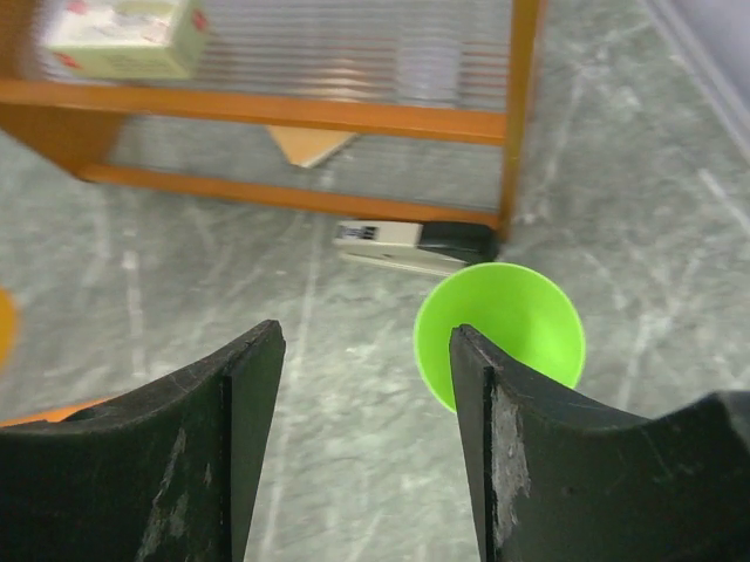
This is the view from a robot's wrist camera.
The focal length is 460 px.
What would the stapler at (436,246) measure tip to tip? Use centimetres. Round it.
=> ~15 centimeters.
Now find how far the rack at (68,122) is from the stapler at (436,246). Use centimetres. Round it.
=> ~43 centimeters.
Depth reading at the rack at (68,122)? Use centimetres. Round it.
=> ~49 centimeters.
Could you estimate how far the stapler at (436,246) is from the camera? Use centimetres. Round it.
=> ~37 centimeters.
